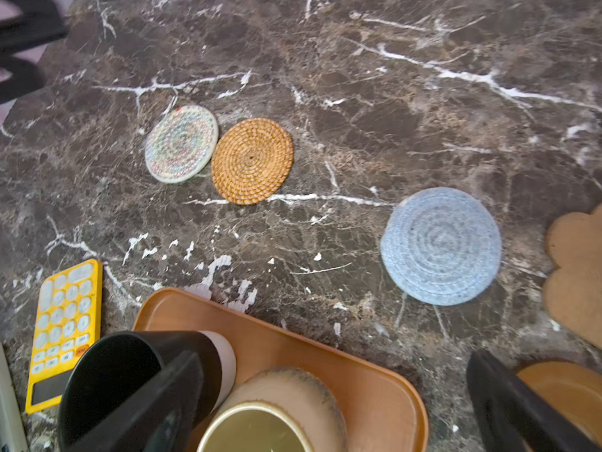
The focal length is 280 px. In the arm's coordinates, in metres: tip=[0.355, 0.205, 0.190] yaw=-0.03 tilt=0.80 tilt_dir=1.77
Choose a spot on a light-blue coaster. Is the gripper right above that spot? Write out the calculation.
Light-blue coaster: pixel (442, 238)
Spot straight below the gripper: (371, 324)
Offset right in the image ≈ 0.071 m
Offset up in the image ≈ 0.073 m
Image right, in the arm's axes = (cos(yaw), sin(yaw)) = (cos(-0.03), sin(-0.03)) = (1.000, -0.030)
Image up, in the arm's axes = (-sin(yaw), cos(yaw)) = (0.030, 1.000)
Move = offset right × image right + offset up × image up = 0.071 × (1.000, -0.030) + 0.073 × (0.030, 1.000) = (0.073, 0.071) m
Goal = tip + move = (0.355, 0.205) + (0.073, 0.071) = (0.428, 0.276) m
Length of the move = √(0.073² + 0.071²) = 0.102 m
Lined up (within 0.02 m)? 0.102 ≥ 0.02, so no
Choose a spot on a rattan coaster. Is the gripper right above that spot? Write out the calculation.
Rattan coaster: pixel (254, 152)
Spot straight below the gripper: (371, 324)
Offset right in the image ≈ -0.134 m
Offset up in the image ≈ 0.182 m
Image right, in the arm's axes = (cos(yaw), sin(yaw)) = (cos(-0.03), sin(-0.03)) = (1.000, -0.030)
Image up, in the arm's axes = (-sin(yaw), cos(yaw)) = (0.030, 1.000)
Move = offset right × image right + offset up × image up = -0.134 × (1.000, -0.030) + 0.182 × (0.030, 1.000) = (-0.129, 0.186) m
Goal = tip + move = (0.355, 0.205) + (-0.129, 0.186) = (0.226, 0.391) m
Length of the move = √((-0.129)² + 0.186²) = 0.226 m
Lined up (within 0.02 m)? 0.226 ≥ 0.02, so no
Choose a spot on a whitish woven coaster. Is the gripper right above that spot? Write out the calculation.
Whitish woven coaster: pixel (183, 139)
Spot straight below the gripper: (371, 324)
Offset right in the image ≈ -0.236 m
Offset up in the image ≈ 0.211 m
Image right, in the arm's axes = (cos(yaw), sin(yaw)) = (cos(-0.03), sin(-0.03)) = (1.000, -0.030)
Image up, in the arm's axes = (-sin(yaw), cos(yaw)) = (0.030, 1.000)
Move = offset right × image right + offset up × image up = -0.236 × (1.000, -0.030) + 0.211 × (0.030, 1.000) = (-0.230, 0.218) m
Goal = tip + move = (0.355, 0.205) + (-0.230, 0.218) = (0.125, 0.423) m
Length of the move = √((-0.230)² + 0.218²) = 0.317 m
Lined up (within 0.02 m)? 0.317 ≥ 0.02, so no
